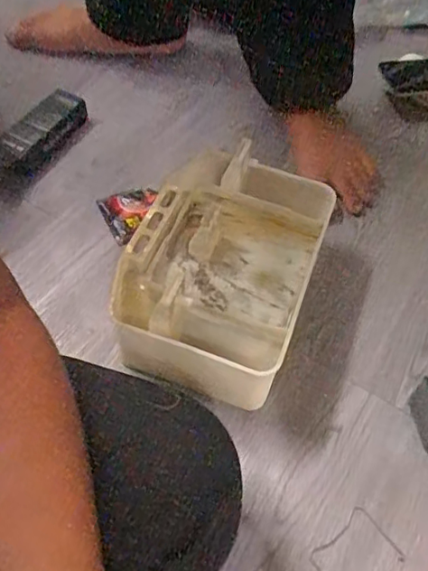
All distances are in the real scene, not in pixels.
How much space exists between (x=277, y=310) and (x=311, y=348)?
8.4 centimetres

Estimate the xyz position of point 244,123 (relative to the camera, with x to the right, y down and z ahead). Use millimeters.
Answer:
(42, -223, 774)

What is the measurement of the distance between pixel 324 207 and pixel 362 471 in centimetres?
25.6

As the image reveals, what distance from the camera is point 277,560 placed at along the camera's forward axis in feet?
1.57

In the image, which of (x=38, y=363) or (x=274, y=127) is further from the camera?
(x=274, y=127)

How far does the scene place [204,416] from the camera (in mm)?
424

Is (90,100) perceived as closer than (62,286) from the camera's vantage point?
No

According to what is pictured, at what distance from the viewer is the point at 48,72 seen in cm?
86.5

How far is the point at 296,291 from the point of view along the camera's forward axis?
21.60 inches

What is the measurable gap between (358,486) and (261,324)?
0.554 feet

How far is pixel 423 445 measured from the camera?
54.1 centimetres

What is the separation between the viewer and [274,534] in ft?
1.60

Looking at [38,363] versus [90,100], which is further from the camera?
[90,100]

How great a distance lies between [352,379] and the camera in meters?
0.57

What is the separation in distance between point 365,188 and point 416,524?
430 millimetres

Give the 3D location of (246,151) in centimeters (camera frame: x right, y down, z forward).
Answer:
(3.5, -14.8, 62.0)

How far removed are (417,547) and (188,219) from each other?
37.1 centimetres

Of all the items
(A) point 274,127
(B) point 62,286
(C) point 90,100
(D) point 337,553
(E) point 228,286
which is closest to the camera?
(D) point 337,553

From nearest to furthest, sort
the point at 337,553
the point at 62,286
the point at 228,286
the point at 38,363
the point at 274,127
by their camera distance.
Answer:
the point at 38,363
the point at 337,553
the point at 228,286
the point at 62,286
the point at 274,127

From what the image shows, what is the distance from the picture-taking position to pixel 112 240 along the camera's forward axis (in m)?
0.66

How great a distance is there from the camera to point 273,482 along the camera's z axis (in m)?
0.51

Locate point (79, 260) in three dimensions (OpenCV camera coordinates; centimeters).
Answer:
(-15.7, -2.9, 66.2)

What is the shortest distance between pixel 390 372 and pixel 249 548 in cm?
22.2
